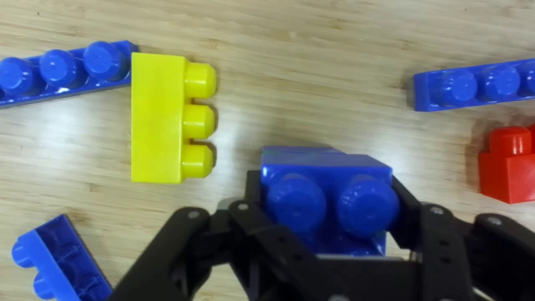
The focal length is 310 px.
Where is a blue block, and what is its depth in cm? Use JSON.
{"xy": [49, 249], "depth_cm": 24.6}
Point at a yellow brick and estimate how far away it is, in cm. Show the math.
Pixel: (171, 80)
Endpoints: (170, 182), (174, 56)
Span in the image = √((174 − 170)² + (182 − 56)²) = 126 px
Actual span ≈ 9.6 cm
Distance from the camera = focal length × actual span / span in the image = 310 × 9.6 / 126 = 23.6 cm
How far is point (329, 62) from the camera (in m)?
0.257
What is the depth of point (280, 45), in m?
0.255
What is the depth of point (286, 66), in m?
0.257
